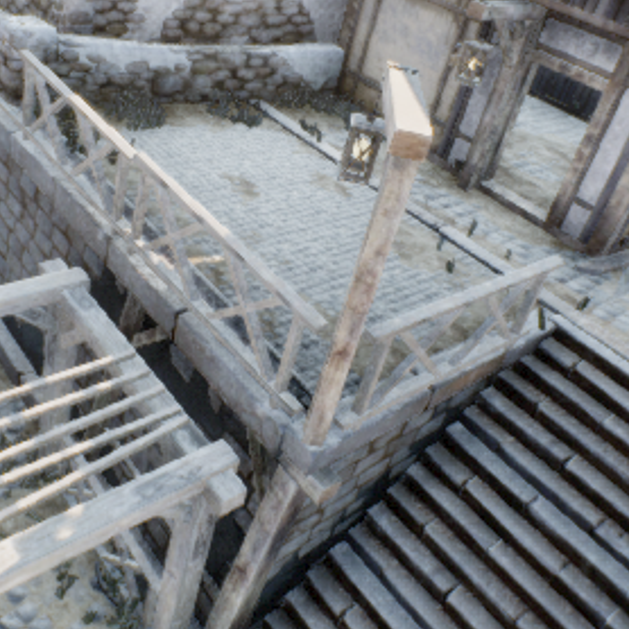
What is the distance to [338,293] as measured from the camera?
840cm

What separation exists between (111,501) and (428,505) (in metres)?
3.96

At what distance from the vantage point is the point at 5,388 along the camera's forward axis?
10.4m

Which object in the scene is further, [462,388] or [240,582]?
[462,388]

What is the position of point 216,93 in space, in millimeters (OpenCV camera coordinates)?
(-1685, -3772, 11774)

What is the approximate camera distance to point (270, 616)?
8.29 meters

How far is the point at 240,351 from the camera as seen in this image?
6.89 m

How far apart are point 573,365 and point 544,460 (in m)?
1.14

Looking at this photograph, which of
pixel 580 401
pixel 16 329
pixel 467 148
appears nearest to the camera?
pixel 580 401

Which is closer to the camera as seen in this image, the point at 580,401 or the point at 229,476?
the point at 229,476

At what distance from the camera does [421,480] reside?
8.54 m

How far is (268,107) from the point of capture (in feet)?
40.0

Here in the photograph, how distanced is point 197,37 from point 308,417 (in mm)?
7783

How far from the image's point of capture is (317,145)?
11.4 meters

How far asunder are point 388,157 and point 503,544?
4.67 meters

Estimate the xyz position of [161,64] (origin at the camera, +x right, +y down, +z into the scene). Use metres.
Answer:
(-2.46, -4.02, 10.98)

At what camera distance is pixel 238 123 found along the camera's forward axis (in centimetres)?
1152

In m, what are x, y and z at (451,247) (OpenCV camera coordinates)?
(1.82, -0.96, 9.88)

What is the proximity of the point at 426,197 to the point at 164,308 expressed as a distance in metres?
4.99

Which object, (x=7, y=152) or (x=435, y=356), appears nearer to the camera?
(x=435, y=356)

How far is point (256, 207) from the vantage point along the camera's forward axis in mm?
9497

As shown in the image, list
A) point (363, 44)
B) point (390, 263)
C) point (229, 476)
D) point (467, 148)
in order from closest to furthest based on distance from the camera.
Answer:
point (229, 476) → point (390, 263) → point (467, 148) → point (363, 44)

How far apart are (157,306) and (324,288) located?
6.37 ft
